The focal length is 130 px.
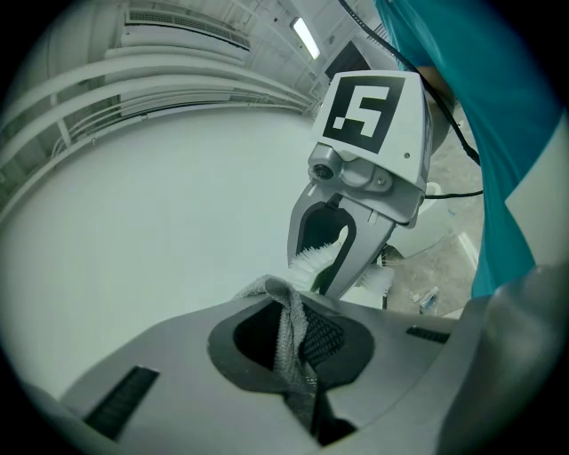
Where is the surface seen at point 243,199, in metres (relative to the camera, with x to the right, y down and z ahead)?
(-0.241, -0.156, 0.756)

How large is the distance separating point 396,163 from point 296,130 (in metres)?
2.504

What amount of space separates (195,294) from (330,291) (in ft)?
1.690

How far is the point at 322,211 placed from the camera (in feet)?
0.458

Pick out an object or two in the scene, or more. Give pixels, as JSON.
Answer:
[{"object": "grey knitted cloth", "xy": [290, 323]}]

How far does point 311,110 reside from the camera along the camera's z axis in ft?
11.674

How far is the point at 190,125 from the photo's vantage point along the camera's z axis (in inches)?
32.46

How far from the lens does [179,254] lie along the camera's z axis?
450mm

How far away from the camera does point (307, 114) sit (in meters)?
3.490

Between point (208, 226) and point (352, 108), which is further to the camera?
point (208, 226)

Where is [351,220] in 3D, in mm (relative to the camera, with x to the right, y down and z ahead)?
(62, -5, 116)

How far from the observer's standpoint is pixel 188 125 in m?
0.808

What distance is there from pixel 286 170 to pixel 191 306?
1181 mm

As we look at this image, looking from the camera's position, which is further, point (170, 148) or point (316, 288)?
point (170, 148)

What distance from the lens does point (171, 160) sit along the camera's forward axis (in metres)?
0.615

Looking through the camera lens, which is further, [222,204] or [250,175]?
[250,175]

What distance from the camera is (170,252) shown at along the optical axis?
433 millimetres

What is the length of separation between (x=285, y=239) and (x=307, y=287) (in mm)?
634
